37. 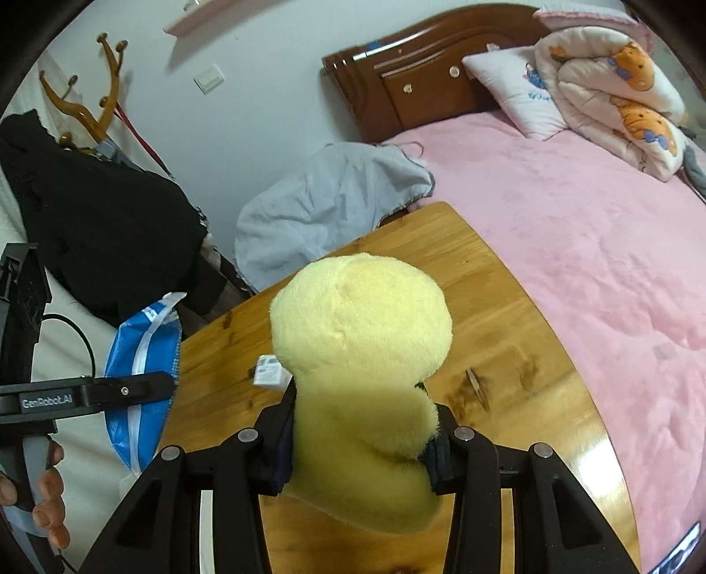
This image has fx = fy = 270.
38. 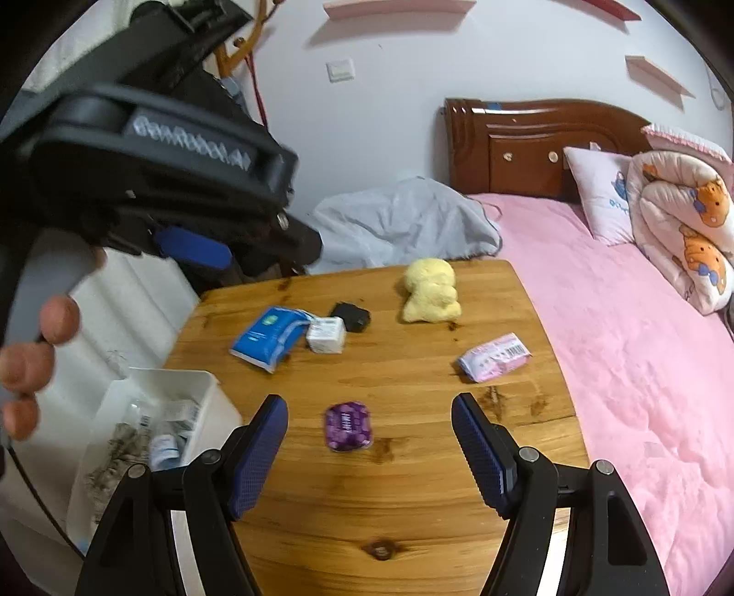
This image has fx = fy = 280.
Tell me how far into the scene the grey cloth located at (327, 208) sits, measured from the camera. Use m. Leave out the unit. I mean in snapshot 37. 0.640
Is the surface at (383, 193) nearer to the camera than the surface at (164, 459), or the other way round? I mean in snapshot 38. surface at (164, 459)
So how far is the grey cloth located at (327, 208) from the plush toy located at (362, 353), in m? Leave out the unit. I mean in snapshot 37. 0.620
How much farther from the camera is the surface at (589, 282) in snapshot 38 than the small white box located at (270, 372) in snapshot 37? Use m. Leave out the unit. 0.239
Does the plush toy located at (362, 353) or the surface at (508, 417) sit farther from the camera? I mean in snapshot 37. surface at (508, 417)
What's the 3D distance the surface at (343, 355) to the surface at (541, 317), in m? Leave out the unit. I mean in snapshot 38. 0.416
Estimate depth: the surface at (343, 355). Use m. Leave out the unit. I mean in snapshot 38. 0.374
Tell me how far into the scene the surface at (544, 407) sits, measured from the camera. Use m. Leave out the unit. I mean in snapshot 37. 0.196
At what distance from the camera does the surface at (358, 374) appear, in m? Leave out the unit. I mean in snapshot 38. 0.348
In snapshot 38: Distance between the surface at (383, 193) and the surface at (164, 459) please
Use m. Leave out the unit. 0.813
